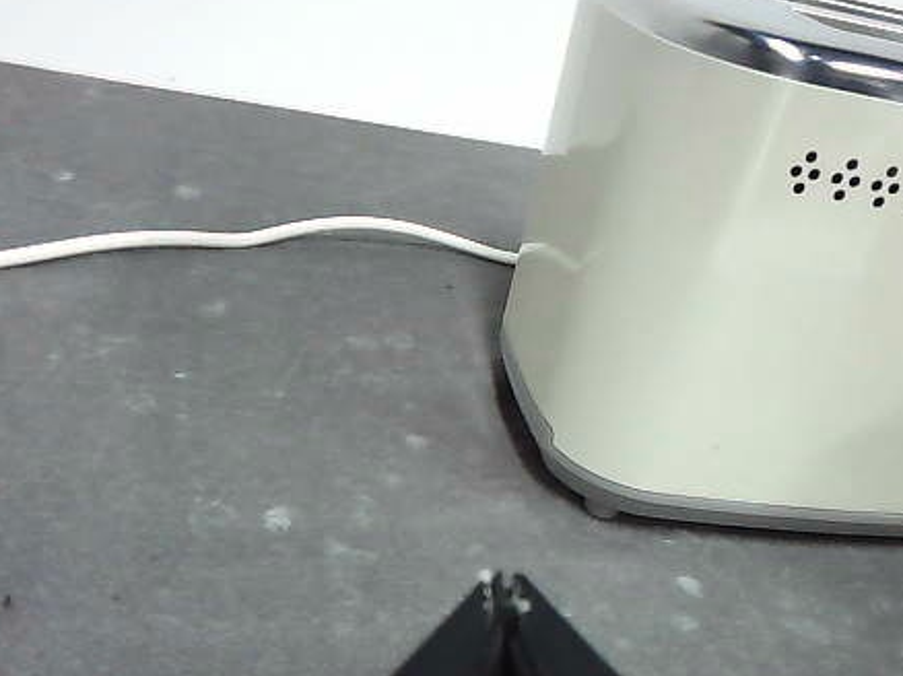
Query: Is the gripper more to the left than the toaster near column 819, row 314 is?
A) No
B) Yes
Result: B) Yes
